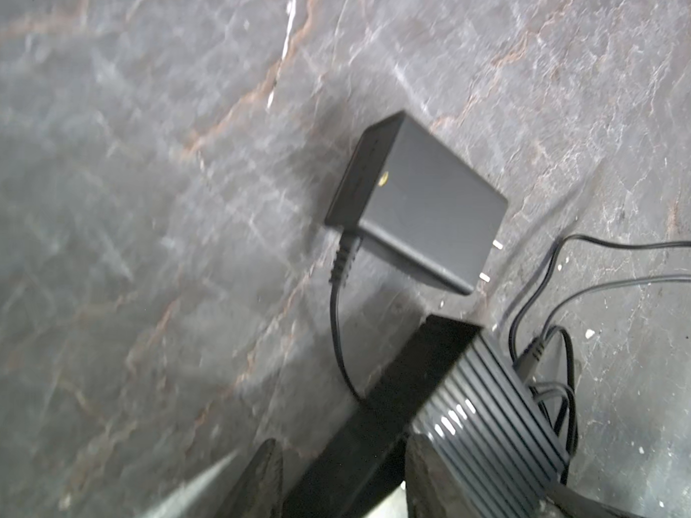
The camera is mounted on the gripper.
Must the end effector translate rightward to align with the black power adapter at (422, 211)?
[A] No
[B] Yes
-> [B]
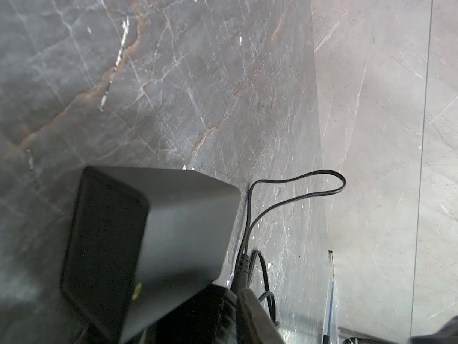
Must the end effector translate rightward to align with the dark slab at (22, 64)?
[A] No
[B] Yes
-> [A]
